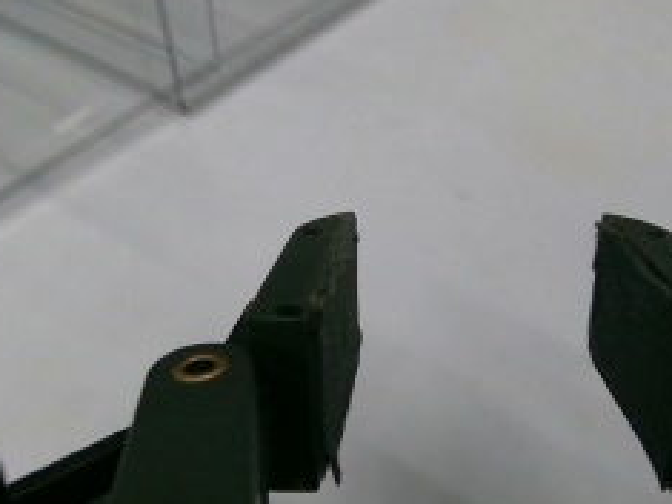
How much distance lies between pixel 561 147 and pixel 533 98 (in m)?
0.03

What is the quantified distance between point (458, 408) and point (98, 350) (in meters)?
0.09

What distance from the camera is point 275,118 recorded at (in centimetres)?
23.4

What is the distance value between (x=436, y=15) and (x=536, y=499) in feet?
0.76

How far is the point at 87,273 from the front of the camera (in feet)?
0.60

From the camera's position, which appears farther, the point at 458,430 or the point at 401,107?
the point at 401,107

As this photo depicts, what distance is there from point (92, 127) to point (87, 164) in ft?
0.07

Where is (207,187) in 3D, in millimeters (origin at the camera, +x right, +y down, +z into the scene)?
(-41, -21, 208)

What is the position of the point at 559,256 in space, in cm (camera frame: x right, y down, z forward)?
(6.9, 0.1, 18.5)

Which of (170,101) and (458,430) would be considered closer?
(458,430)

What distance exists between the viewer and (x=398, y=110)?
23.8 cm

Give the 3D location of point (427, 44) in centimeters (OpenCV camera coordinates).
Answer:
(4.1, -9.3, 27.4)

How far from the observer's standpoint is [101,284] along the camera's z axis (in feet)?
0.59

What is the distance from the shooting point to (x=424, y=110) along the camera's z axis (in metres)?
0.24

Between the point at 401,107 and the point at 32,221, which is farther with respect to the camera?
the point at 401,107

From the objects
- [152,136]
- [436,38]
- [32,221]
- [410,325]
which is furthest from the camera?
[436,38]

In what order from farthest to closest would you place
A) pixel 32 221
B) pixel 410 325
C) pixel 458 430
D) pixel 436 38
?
pixel 436 38 > pixel 32 221 > pixel 410 325 > pixel 458 430

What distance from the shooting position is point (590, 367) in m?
0.15

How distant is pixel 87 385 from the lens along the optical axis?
0.16 metres

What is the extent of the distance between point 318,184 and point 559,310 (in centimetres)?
8.8

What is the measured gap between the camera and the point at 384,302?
0.571ft

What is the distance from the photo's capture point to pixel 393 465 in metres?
0.14

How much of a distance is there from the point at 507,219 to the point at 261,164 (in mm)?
85
